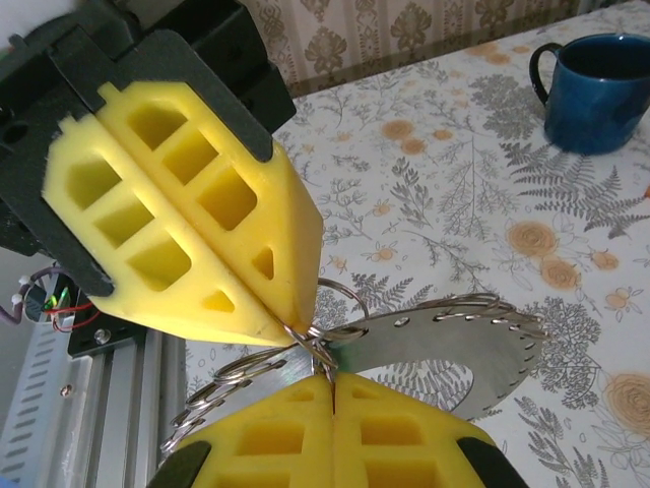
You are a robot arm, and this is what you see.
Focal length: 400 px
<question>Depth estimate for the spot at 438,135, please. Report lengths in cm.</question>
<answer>46.8 cm</answer>
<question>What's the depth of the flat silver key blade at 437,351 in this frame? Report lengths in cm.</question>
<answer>12.7 cm</answer>
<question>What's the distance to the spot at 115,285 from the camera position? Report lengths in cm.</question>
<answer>8.1 cm</answer>
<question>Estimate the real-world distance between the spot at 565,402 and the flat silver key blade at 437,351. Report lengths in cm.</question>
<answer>19.8 cm</answer>
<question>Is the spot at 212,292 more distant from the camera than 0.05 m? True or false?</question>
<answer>true</answer>
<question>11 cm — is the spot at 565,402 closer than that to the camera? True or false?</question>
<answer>false</answer>
